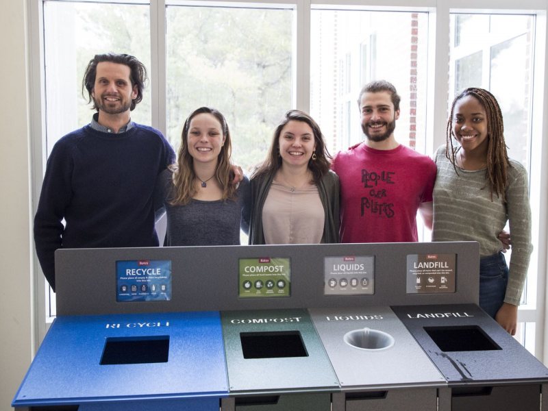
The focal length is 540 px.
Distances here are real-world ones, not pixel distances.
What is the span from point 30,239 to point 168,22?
1.28 metres

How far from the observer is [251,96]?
2.89 m

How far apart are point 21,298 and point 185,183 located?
3.54 feet

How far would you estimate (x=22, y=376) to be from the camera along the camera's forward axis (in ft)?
8.54

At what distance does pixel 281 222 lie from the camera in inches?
91.7

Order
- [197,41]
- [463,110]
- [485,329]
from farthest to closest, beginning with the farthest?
[197,41] → [463,110] → [485,329]

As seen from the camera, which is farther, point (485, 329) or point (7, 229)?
point (7, 229)

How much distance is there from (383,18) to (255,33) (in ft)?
2.38

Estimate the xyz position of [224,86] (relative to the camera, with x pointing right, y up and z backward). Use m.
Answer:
(-0.26, 0.63, -2.86)

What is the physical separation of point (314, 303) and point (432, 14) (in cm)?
205

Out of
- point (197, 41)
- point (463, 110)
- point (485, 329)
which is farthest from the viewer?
point (197, 41)

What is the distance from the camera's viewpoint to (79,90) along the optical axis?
281 cm

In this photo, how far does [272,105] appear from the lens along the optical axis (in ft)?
9.58

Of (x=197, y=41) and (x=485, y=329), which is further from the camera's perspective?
(x=197, y=41)

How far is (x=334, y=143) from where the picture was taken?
3.06 meters

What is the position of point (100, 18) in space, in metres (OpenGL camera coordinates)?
(-0.89, 0.95, -2.78)

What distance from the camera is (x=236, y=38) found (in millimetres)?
2855

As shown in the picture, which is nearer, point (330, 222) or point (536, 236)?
point (330, 222)

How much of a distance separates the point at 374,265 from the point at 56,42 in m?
2.10

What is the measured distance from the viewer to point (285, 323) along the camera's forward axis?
1425mm

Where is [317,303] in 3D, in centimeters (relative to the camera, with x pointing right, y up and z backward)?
(12, -28, -153)

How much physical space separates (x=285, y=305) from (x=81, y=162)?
120cm

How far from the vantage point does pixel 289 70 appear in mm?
2913
